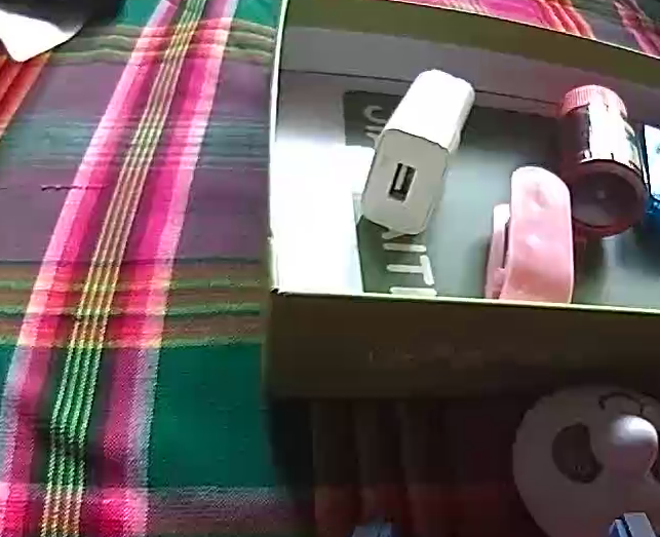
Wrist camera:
[request] Along the optical axis, what's the offset from pixel <104, 177> to pixel <245, 83> in centimetres? A rough figure will do. Digits only.
[reply] 4
[request] Estimate the distance from the camera to pixel <643, 218>. Answer in centimetres. A rough figure will do. Digits only.
[reply] 20
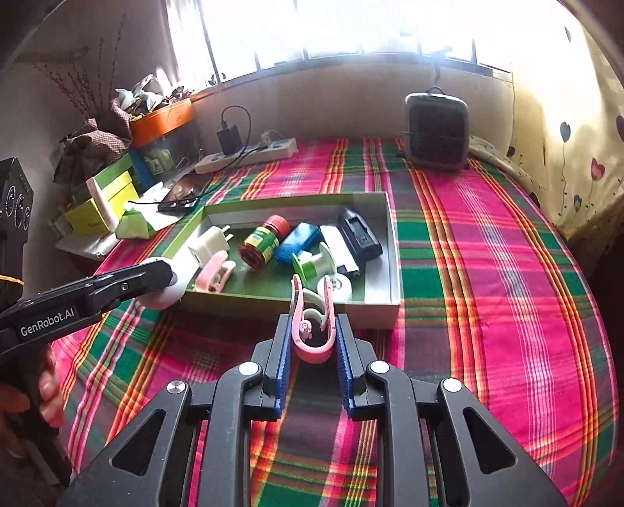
[request] Along the optical axis, what's the offset from pixel <275, 360> to pixel <452, 259> in centimetres? A rough figure will do. Digits only.
[reply] 13
[request] Estimate the distance from the camera to pixel <292, 376>. Answer in centimetres. A rough figure will do. Digits only.
[reply] 16
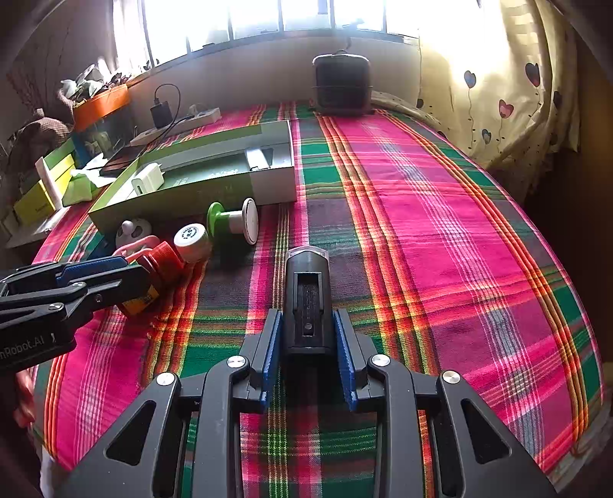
[request] Along the optical axis, what's the offset from pixel <279, 315> to pixel <212, 98> in centimetres? A rough figure will do. Digits only.
[reply] 42
[request] Estimate the distance from the camera to pixel <432, 174>. Answer in centimetres. A rough figure will do. Digits only.
[reply] 23
